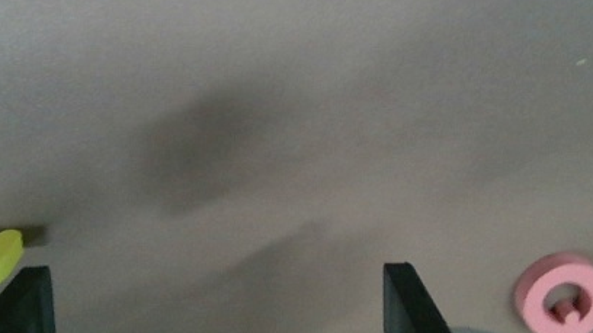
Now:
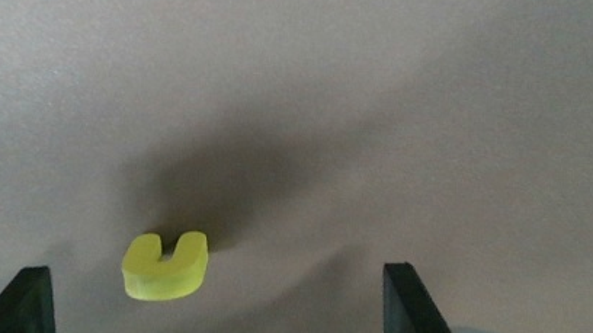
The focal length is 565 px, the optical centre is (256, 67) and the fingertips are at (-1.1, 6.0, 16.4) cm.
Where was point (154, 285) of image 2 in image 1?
out of view
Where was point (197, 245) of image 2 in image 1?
[9, 243]
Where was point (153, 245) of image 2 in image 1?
out of view
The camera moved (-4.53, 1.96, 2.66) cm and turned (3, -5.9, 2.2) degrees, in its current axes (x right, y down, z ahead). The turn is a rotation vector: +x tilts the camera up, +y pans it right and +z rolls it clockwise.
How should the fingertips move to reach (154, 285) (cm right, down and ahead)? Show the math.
Same point in image 1: out of view, so can't triangulate
Depth ≈ 15.9 cm
Right of the camera = (x − centre x) × depth ÷ focal length = (154 − 256) × 15.9 ÷ 565 = -2.9 cm
Down from the camera = (y − centre y) × depth ÷ focal length = (285 − 67) × 15.9 ÷ 565 = 6.1 cm
Offset = (right, down, depth) − fingertips = (-2.9, 6.1, 15.9) − (-1.1, 6.0, 16.4) = (-1.8, 0.1, -0.5) cm
Between the fingers? yes
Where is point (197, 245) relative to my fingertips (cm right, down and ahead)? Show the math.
Same point in image 1: (9, 243)
Lens distortion: small
With the camera's turn undone = (9, 243) rotated by (-3, 5.9, -2.2) degrees = (79, 277)
Disparity in x = 79 − 197 = -118 px
Pixels from centre = 79 − 256 = -177 px
Depth = (focal length × move right − pixels from centre × move ahead) ÷ disparity = (565 × (-4.53) − (-177) × 2.66) ÷ (-118) = (-2559.45 − (-470.82)) ÷ (-118) = -2088.63 ÷ (-118) = 17.7 cm
Right of the camera = (x − centre x) × depth ÷ focal length = (197 − 256) × 17.7 ÷ 565 = -1.8 cm
Down from the camera = (y − centre y) × depth ÷ focal length = (245 − 67) × 17.7 ÷ 565 = 5.6 cm
Offset = (right, down, depth) − fingertips = (-1.8, 5.6, 17.7) − (-1.1, 6.0, 16.4) = (-0.7, -0.4, 1.3) cm
Between the fingers? maybe
